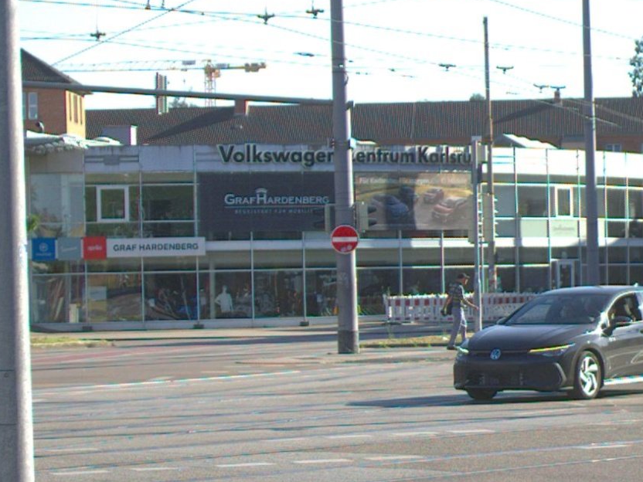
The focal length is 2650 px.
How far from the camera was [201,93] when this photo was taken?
57383 millimetres

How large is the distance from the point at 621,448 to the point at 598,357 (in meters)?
9.95

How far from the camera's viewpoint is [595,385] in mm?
33278

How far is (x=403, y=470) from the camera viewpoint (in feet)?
69.7

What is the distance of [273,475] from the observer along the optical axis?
2128cm

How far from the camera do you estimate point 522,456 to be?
22938 millimetres

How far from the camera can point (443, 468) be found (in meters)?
21.8

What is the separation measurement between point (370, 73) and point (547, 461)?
113 feet

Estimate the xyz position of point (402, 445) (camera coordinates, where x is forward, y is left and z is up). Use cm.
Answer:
(2509, -77, -192)

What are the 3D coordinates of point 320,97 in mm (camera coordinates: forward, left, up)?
(56628, 22, 3026)

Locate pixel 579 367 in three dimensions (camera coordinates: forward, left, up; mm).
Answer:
(33214, -3245, -1581)

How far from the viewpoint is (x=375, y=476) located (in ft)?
68.9

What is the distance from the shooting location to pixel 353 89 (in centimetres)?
5627

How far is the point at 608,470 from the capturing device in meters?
21.1
